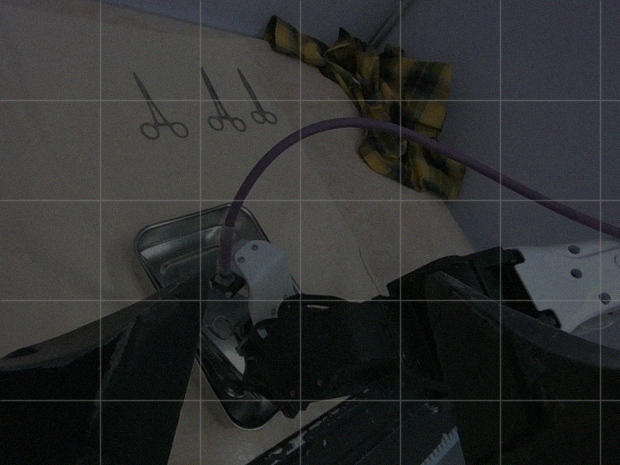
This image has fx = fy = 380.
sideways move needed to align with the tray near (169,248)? 17.8 centimeters left
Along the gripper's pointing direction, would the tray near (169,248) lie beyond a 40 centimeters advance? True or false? False
